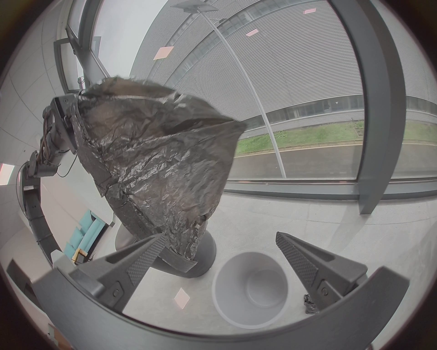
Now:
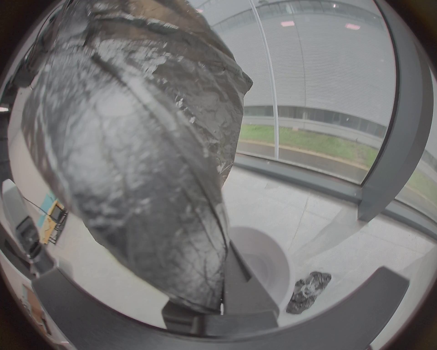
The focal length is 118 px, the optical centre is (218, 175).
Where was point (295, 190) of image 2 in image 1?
[296, 203]
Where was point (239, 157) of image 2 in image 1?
[240, 185]
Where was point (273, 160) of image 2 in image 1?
[271, 180]
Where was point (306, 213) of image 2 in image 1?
[309, 223]
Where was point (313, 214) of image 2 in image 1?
[316, 222]
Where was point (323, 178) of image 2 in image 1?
[318, 186]
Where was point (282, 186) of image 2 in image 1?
[283, 202]
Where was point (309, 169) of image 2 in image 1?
[304, 181]
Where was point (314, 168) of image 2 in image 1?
[308, 179]
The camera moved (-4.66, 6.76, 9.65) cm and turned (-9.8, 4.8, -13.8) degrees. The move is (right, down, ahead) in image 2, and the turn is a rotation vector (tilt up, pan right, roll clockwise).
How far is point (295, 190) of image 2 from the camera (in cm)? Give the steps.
In image 1: (296, 203)
Lens distortion: too large to triangulate
Depth ~ 51.8 cm
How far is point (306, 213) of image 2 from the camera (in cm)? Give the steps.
In image 1: (309, 223)
Lens distortion: too large to triangulate
Depth ~ 42.6 cm
